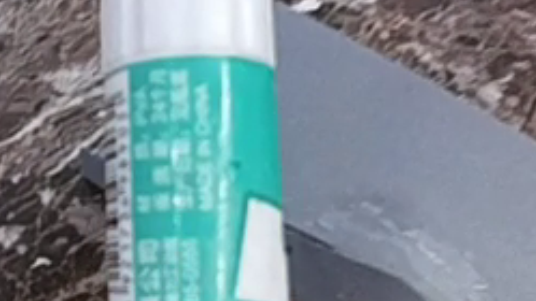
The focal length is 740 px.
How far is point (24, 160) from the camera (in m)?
0.26
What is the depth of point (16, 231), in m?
0.24
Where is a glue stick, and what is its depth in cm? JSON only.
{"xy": [196, 231], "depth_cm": 8.4}
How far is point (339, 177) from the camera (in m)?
0.25
